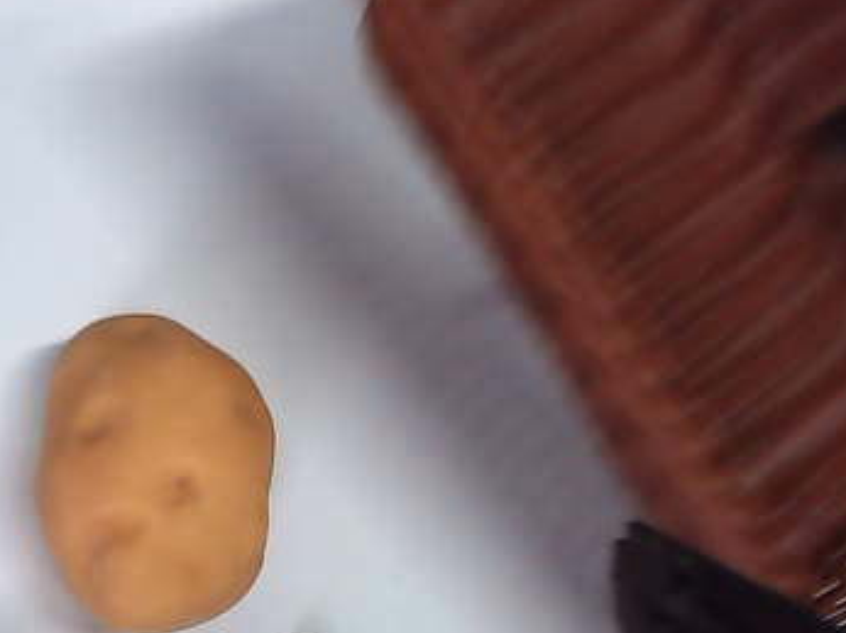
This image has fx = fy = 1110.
> From fingertips to the potato located at <155, 468>, what's the distance, in meters? Digits only.
0.149
